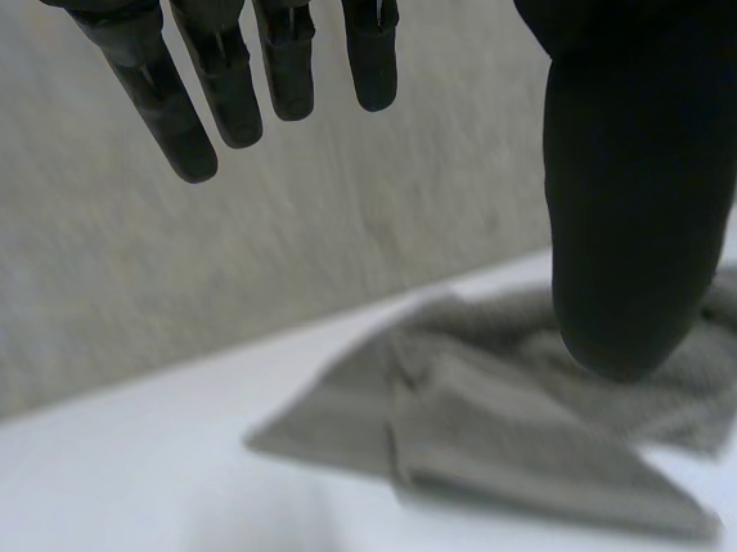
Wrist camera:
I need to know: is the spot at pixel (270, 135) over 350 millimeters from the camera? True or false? true
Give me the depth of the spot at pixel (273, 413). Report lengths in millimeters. Its depth is about 504 millimeters.
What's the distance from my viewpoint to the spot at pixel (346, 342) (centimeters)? 61.3 centimeters.
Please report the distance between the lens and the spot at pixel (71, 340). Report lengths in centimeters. Looks like 64.7 centimeters.
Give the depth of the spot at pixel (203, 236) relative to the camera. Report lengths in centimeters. Roughly 66.3 centimeters.
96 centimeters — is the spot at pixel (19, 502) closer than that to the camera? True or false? true
